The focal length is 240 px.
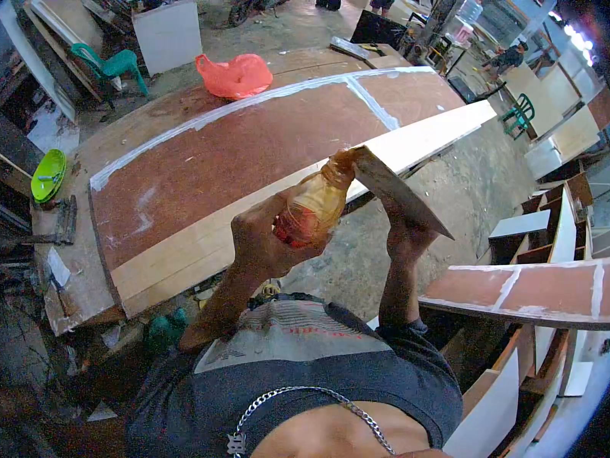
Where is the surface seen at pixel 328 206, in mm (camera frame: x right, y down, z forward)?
(25, -24, 242)

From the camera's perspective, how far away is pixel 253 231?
0.275 meters

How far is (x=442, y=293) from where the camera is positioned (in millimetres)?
1402

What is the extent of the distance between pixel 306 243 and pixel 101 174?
0.754m

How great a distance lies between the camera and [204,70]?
58.2cm

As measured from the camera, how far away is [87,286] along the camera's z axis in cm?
48.1

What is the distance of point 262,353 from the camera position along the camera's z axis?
22.5 cm

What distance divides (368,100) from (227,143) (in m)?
0.597

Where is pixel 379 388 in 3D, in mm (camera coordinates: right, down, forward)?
(106, 211, 251)

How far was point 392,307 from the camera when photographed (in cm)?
34.7

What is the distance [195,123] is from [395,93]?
2.803 ft

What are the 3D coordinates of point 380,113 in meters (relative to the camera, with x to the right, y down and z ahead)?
(0.311, -0.459, 0.827)

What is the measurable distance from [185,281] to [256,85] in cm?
70.2

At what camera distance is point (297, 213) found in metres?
0.273

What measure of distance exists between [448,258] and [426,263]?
0.340 metres

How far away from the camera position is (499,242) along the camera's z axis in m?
1.865

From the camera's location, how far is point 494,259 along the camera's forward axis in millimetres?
1817

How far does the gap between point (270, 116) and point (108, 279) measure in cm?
73.8
